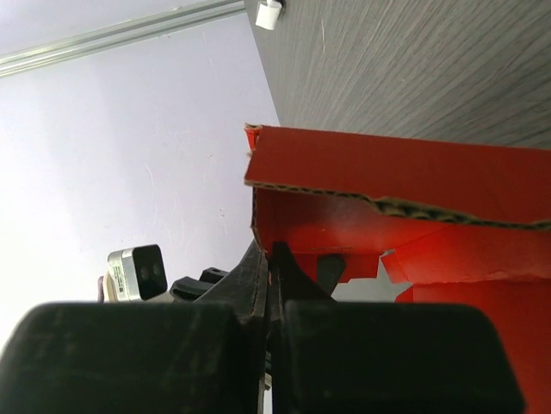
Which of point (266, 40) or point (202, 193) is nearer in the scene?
point (266, 40)

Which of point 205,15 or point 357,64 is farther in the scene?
point 205,15

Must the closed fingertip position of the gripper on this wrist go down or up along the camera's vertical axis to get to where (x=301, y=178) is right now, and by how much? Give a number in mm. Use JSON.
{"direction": "up", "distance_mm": 24}

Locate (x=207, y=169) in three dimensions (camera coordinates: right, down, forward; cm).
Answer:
(-14.8, -7.9, 71.8)

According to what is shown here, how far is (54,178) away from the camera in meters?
0.72

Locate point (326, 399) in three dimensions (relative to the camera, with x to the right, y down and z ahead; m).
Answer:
(0.004, 0.017, 0.029)

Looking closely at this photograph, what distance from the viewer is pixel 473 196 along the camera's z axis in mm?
72

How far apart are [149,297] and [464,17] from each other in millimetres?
263

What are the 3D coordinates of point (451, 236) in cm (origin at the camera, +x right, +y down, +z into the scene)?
(7.2, 1.2, 13.9)

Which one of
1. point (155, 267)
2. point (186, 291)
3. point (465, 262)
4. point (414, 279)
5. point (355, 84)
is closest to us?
point (465, 262)

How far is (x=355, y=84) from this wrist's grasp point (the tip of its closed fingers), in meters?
0.12

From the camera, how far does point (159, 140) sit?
2.357 ft

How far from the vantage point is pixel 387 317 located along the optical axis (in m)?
0.03

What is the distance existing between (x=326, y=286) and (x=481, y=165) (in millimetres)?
166

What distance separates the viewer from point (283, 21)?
0.36m

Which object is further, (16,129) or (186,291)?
(16,129)

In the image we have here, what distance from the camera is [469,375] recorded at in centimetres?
3.0

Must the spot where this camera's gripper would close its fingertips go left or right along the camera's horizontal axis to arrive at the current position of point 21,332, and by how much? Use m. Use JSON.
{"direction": "left", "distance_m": 0.022}

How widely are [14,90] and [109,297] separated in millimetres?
706

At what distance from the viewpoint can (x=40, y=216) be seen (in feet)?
2.37

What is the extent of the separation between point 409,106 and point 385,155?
0.08 metres

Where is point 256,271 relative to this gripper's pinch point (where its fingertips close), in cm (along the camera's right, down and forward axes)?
(-0.3, 0.2, -4.5)

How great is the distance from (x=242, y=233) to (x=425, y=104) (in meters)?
0.61

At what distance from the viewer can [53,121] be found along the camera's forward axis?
0.72 meters

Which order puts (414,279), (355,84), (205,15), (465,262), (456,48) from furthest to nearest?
(205,15) → (355,84) → (414,279) → (465,262) → (456,48)

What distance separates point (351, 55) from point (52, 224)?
75.5 cm

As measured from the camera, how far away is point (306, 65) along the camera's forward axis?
0.32 meters
